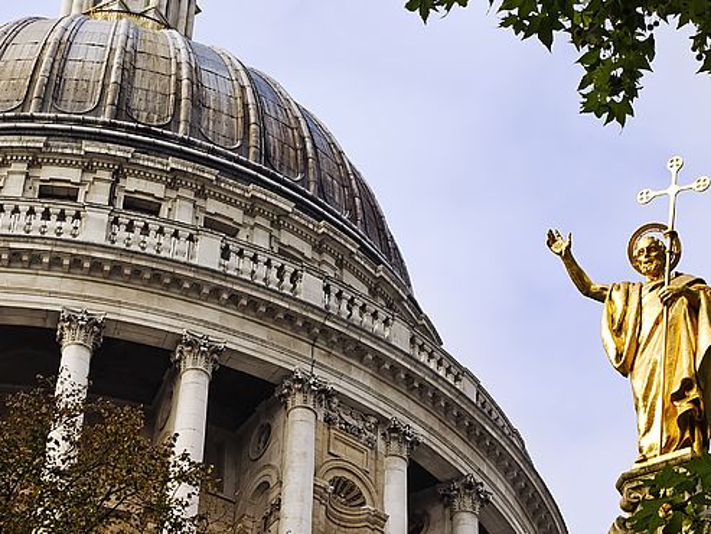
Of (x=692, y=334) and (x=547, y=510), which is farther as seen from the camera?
(x=547, y=510)

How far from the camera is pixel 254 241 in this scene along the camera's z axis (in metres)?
51.0

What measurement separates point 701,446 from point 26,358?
30314 mm

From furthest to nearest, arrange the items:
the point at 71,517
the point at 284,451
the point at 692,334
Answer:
the point at 284,451 > the point at 71,517 > the point at 692,334

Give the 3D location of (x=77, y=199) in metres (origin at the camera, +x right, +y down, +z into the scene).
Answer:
(-7.08, -1.71, 50.30)

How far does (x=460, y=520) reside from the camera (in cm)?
4700

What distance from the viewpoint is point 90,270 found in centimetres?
4396

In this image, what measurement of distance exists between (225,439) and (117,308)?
4.64 meters

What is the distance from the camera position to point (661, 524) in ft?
48.7

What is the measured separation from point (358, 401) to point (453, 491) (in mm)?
3670

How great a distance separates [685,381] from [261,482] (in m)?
27.8

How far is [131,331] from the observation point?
43759mm

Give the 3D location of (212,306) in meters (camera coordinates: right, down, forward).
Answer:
(-3.21, 0.89, 44.50)

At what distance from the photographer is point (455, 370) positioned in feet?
159

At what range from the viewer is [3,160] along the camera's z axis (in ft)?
168

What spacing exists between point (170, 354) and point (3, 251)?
14.3 feet

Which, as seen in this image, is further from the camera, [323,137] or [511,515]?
[323,137]

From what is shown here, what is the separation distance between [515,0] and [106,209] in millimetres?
30169

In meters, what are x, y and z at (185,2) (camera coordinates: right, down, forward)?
(-5.76, -8.96, 66.88)

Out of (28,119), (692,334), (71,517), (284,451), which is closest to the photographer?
(692,334)

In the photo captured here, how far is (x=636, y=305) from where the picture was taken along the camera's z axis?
18341mm

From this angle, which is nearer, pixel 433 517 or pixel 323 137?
pixel 433 517

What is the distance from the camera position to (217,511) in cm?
4462
